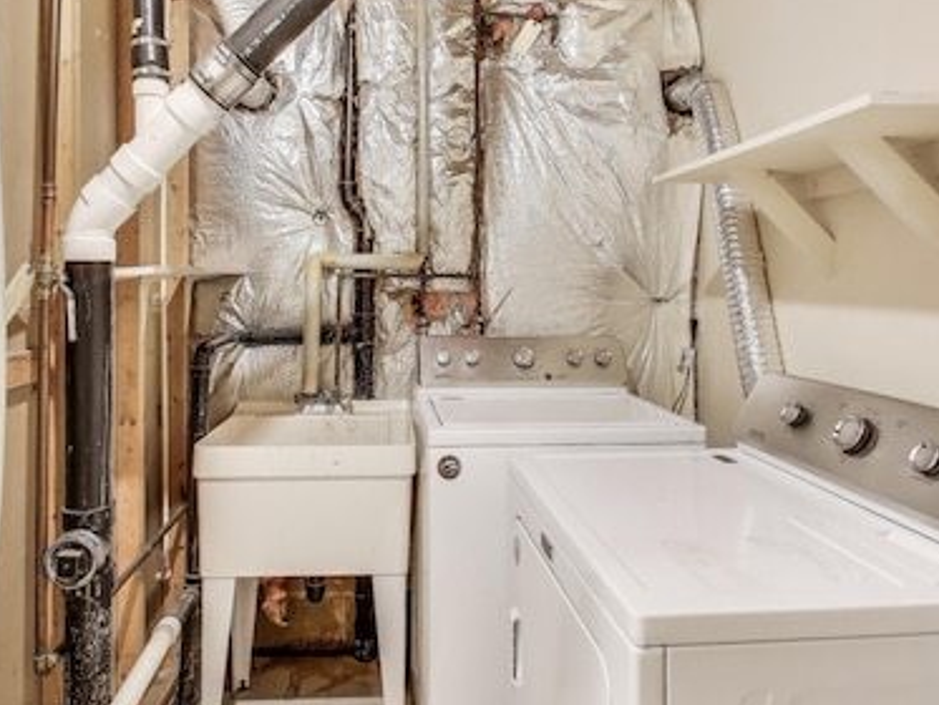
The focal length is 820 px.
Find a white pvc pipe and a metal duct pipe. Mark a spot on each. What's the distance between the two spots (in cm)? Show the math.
White pvc pipe: pixel (137, 172), depth ~ 141.2 cm
Metal duct pipe: pixel (736, 242), depth ~ 179.7 cm
Gap in the image plane ~ 119.8 cm
Depth gap = 179.7 - 141.2 = 38.5 cm
Distance = sqrt(gap in the image plane**2 + depth gap**2) = sqrt(119.8**2 + 38.5**2) = 125.8 cm
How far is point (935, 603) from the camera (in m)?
0.909
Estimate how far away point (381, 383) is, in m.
2.166
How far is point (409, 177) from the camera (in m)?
2.168
